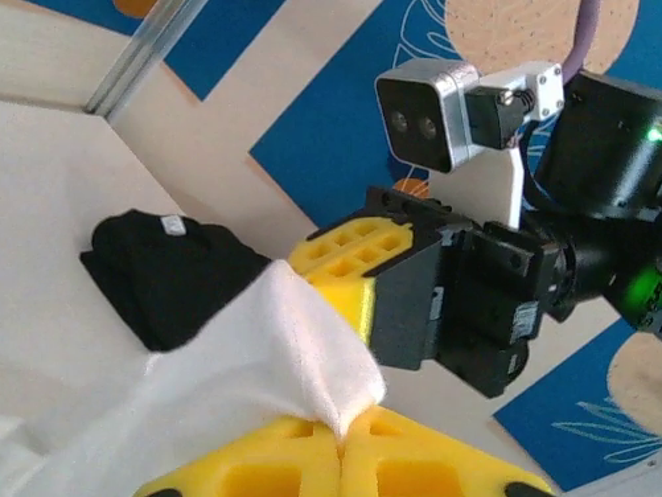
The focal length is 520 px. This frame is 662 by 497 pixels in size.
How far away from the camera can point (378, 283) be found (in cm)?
19.3

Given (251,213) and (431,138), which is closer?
(431,138)

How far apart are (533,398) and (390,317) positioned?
62.4 centimetres

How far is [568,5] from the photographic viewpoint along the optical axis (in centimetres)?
65.3

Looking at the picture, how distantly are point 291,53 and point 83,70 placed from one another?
31.3 cm

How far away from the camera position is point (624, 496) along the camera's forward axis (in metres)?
0.432

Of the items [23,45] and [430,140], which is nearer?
[430,140]

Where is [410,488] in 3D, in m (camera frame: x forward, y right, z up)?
(0.073, 0.011, -0.034)

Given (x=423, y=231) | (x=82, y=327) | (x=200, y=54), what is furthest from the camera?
(x=200, y=54)

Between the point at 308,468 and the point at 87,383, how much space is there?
1.475ft

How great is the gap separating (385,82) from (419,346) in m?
0.114

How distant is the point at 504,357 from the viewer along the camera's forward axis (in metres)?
0.210

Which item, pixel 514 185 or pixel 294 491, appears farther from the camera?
pixel 514 185

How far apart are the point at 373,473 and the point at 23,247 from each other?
21.35 inches

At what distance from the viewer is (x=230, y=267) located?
680mm

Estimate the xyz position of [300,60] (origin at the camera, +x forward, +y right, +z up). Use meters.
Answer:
(0.760, -0.045, 0.278)

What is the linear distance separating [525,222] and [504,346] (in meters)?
0.074

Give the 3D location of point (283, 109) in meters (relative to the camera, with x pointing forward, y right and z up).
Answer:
(0.779, -0.071, 0.210)

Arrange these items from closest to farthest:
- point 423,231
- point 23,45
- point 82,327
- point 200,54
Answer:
point 423,231, point 82,327, point 23,45, point 200,54

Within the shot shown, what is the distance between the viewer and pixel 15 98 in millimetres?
713

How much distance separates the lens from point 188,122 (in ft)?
2.707

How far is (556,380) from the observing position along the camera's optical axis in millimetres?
723

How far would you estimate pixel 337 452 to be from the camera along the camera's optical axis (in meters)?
0.073
